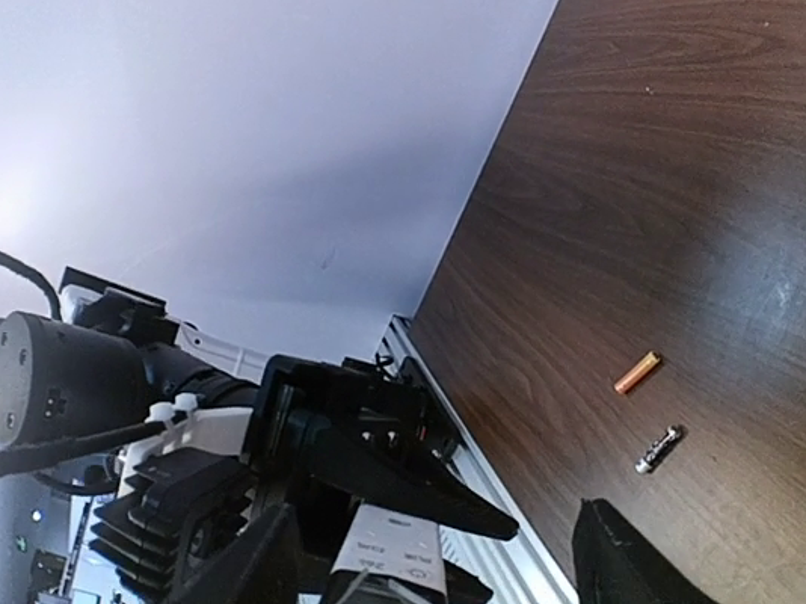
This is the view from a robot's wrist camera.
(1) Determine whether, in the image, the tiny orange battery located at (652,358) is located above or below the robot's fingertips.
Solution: above
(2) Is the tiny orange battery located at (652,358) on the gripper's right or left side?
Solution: right
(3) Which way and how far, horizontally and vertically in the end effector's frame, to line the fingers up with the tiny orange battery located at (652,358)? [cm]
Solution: right: 16.6, down: 12.7
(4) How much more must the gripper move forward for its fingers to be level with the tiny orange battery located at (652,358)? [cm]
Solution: 23.5
